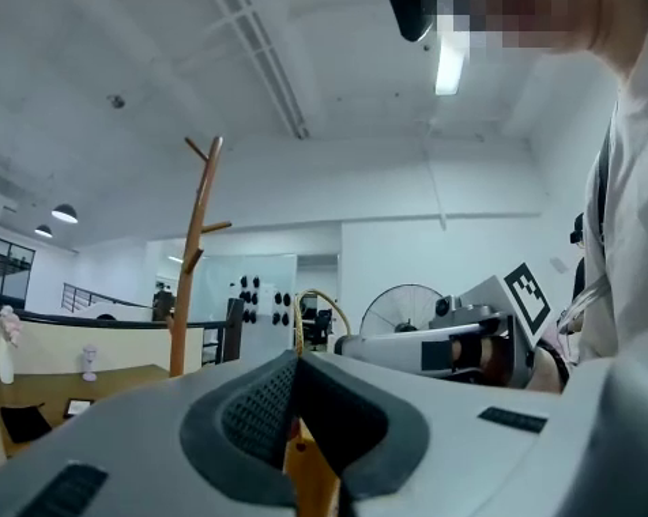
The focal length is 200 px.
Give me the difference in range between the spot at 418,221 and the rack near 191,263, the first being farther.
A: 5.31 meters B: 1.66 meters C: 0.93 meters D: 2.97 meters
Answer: B: 1.66 meters
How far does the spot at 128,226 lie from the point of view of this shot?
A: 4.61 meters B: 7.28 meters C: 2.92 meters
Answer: C: 2.92 meters
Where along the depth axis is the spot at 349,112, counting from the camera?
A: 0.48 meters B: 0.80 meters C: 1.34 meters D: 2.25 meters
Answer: D: 2.25 meters
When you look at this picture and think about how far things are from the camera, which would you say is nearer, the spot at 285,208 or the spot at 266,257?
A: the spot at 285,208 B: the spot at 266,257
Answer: A: the spot at 285,208
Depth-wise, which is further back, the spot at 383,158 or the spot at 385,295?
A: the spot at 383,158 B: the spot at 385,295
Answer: A: the spot at 383,158
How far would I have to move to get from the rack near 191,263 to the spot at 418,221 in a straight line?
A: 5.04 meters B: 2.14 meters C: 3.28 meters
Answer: B: 2.14 meters
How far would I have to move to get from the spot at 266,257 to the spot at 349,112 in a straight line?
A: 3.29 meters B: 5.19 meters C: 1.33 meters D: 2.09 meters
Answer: A: 3.29 meters
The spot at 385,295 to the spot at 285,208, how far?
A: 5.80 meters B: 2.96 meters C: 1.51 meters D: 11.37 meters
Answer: C: 1.51 meters
